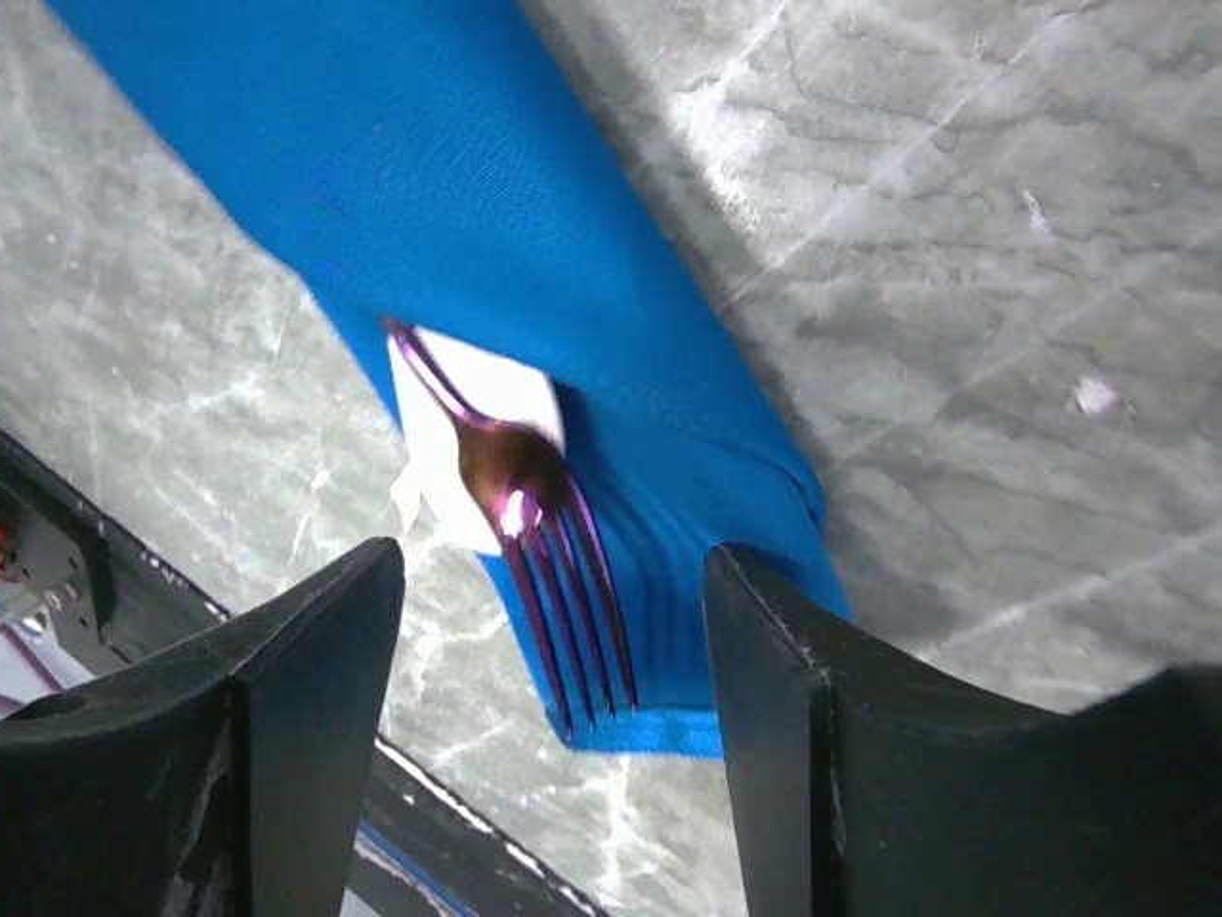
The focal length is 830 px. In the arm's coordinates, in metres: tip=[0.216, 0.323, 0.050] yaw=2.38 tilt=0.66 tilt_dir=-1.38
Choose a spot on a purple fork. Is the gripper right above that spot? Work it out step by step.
Purple fork: pixel (518, 478)
Where the gripper would land: (575, 539)
Gap right in the picture ≈ -0.012 m
Gap up in the picture ≈ 0.011 m
Picture right, in the arm's axes = (cos(yaw), sin(yaw)) = (cos(2.38), sin(2.38)) = (-0.724, 0.690)
Picture up, in the arm's axes = (-sin(yaw), cos(yaw)) = (-0.690, -0.724)
Move = gap right · picture right + gap up · picture up = -0.012 · (-0.724, 0.690) + 0.011 · (-0.690, -0.724) = (0.001, -0.016) m
Target = tip + move = (0.216, 0.323) + (0.001, -0.016) = (0.217, 0.307) m
Length of the move = √(0.001² + (-0.016)²) = 0.016 m
Lined up (within 0.02 m)? 0.016 < 0.02, so yes
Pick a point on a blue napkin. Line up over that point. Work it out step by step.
Blue napkin: pixel (377, 123)
Where the gripper would land: (575, 539)
Gap right in the picture ≈ -0.039 m
Gap up in the picture ≈ 0.070 m
Picture right, in the arm's axes = (cos(yaw), sin(yaw)) = (cos(2.38), sin(2.38)) = (-0.724, 0.690)
Picture up, in the arm's axes = (-sin(yaw), cos(yaw)) = (-0.690, -0.724)
Move = gap right · picture right + gap up · picture up = -0.039 · (-0.724, 0.690) + 0.070 · (-0.690, -0.724) = (-0.020, -0.078) m
Target = tip + move = (0.216, 0.323) + (-0.020, -0.078) = (0.196, 0.245) m
Length of the move = √((-0.020)² + (-0.078)²) = 0.081 m
Already lined up (within 0.02 m)? 0.081 ≥ 0.02, so no
